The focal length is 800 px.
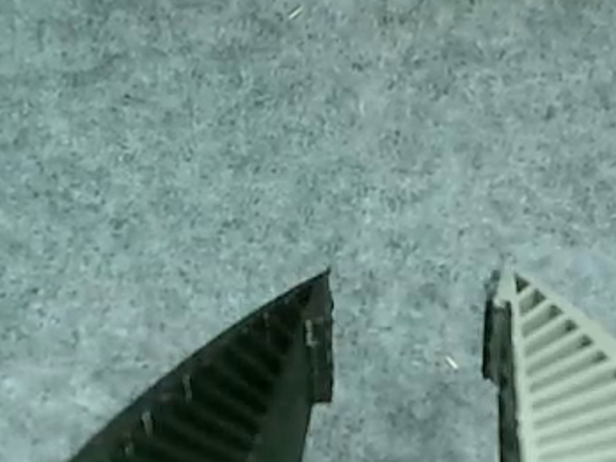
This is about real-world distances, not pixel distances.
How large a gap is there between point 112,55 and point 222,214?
37mm

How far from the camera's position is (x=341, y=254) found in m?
0.151

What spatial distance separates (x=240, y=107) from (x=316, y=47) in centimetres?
1.9

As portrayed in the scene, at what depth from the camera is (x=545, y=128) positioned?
14.9cm

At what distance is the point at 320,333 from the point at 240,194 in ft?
0.137

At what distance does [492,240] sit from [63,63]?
8.8cm

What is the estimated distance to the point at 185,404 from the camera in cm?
10.0

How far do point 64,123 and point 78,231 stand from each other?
2.1 centimetres

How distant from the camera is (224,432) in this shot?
0.098m

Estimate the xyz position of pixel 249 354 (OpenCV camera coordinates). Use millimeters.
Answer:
(-8, 17, 111)

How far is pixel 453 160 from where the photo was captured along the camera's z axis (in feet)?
0.491

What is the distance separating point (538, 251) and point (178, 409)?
0.260 ft

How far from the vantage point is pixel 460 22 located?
5.89 inches

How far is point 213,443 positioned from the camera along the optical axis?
0.096 m

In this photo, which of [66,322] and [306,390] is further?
[66,322]

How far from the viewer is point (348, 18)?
5.95 inches

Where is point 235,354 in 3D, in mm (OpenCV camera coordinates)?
(-10, 16, 110)

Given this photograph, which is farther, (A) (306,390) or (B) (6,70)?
(B) (6,70)

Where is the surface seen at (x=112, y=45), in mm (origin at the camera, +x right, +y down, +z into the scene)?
(-37, -35, 154)

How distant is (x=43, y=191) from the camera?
0.155m
